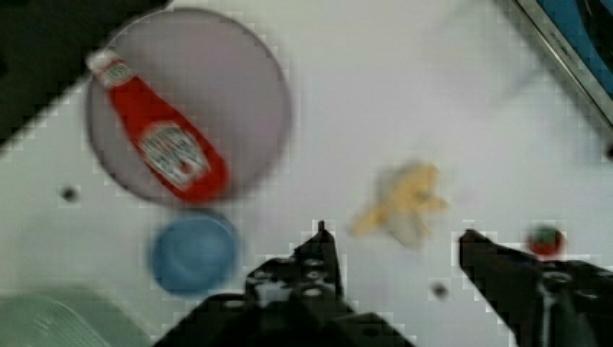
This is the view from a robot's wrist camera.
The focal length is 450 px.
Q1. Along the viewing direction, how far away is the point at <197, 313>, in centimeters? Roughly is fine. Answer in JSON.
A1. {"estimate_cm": 10}

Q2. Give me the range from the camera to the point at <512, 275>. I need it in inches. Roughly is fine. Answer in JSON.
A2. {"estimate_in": 5}

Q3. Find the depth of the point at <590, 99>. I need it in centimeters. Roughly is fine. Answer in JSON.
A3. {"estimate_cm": 58}

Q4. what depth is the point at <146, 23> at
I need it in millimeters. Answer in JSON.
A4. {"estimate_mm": 545}

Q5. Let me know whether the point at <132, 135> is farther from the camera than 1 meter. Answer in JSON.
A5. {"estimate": false}

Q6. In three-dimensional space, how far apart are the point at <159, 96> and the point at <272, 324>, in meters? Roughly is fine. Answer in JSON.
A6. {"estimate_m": 0.50}

